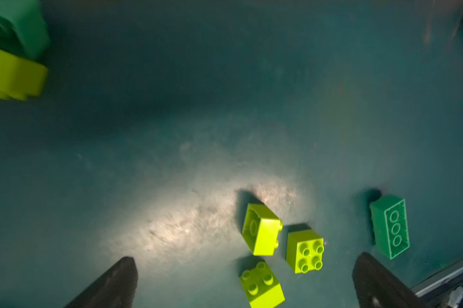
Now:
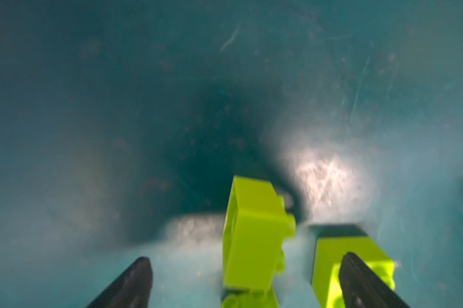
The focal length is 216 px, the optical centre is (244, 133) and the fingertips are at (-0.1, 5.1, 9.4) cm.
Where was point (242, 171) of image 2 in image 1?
[251, 201]
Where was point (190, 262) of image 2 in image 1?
[223, 254]
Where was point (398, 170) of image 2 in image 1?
[322, 194]
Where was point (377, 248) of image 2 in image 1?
[316, 234]
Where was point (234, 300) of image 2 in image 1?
[249, 272]
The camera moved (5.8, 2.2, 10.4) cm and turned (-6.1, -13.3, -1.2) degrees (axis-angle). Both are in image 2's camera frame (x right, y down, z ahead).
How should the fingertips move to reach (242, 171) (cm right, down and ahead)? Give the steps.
In image 1: (251, 201)
Lens distortion: small
Without the rotation = (251, 201) rotated by (6.1, 13.3, 1.2) degrees = (300, 179)
Shift in x = 300 - 242 = 58 px
Pixels from centre = 300 - 244 = 56 px
Depth = (focal length · move right - pixels from centre · move ahead) / shift = (216 · 5.8 - 56 · 10.4) / 58 = (1252.8 - 582.4) / 58 = 670.4 / 58 = 11.6 cm
Right of the camera = (x - centre x) · depth / focal length = (242 - 244) · 11.6 / 216 = -0.1 cm
Down from the camera = (y - centre y) · depth / focal length = (171 - 133) · 11.6 / 216 = 2.0 cm
Offset = (right, down, depth) - fingertips = (-0.1, 2.0, 11.6) - (-0.1, 5.1, 9.4) = (0.0, -3.1, 2.2) cm
Is that point where the fingertips would close? no
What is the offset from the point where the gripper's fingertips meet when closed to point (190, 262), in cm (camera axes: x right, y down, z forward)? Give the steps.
In image 1: (223, 254)
Lens distortion: small
Without the rotation = (223, 254) rotated by (6.1, 13.3, 1.2) degrees = (271, 226)
Shift in x = 271 - 190 = 81 px
Pixels from centre = 271 - 244 = 27 px
Depth = (focal length · move right - pixels from centre · move ahead) / shift = (216 · 5.8 - 27 · 10.4) / 81 = (1252.8 - 280.8) / 81 = 972 / 81 = 12.0 cm
Right of the camera ≈ -3.0 cm
Down from the camera ≈ 6.7 cm
Offset = (right, down, depth) - fingertips = (-3.0, 6.7, 12.0) - (-0.1, 5.1, 9.4) = (-2.9, 1.6, 2.6) cm
Is that point where the fingertips would close? no
